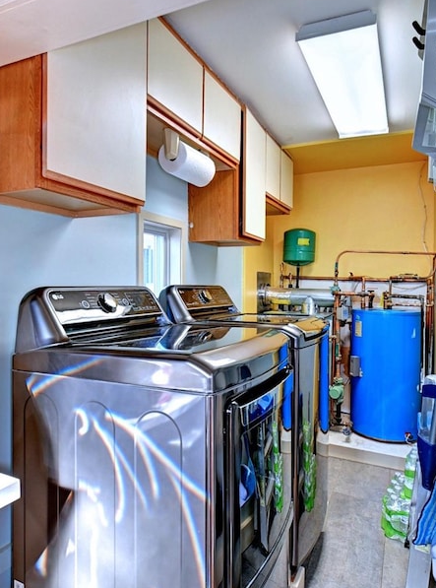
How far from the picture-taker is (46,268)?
1701 millimetres

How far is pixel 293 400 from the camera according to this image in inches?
69.4

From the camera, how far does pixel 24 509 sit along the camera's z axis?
4.28 feet

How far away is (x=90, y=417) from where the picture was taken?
1171mm

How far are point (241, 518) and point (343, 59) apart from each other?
7.33 feet

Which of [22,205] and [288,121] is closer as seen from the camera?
[22,205]

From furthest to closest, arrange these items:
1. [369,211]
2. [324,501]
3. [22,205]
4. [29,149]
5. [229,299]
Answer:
[369,211]
[229,299]
[324,501]
[22,205]
[29,149]

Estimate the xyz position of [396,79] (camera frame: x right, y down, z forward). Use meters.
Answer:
(1.00, -1.19, 2.71)

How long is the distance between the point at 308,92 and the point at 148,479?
8.22 ft

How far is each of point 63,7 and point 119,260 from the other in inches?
48.3

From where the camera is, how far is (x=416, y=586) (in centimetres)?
198

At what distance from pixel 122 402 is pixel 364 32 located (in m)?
2.00

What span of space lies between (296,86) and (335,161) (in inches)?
64.9

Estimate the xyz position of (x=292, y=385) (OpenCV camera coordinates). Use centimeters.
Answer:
(29, 36, 173)

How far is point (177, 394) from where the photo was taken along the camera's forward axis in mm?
1061

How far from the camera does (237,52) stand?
7.87ft

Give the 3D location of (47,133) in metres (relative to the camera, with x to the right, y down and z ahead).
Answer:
(-0.49, -0.45, 1.30)

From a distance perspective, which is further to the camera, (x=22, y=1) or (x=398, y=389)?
(x=398, y=389)

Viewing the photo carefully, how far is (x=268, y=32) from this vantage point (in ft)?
7.31

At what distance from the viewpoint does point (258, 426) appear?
4.27ft

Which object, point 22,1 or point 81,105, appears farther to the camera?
point 81,105

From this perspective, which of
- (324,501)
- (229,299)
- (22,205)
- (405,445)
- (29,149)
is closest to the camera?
(29,149)

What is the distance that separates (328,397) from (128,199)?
1.45 m
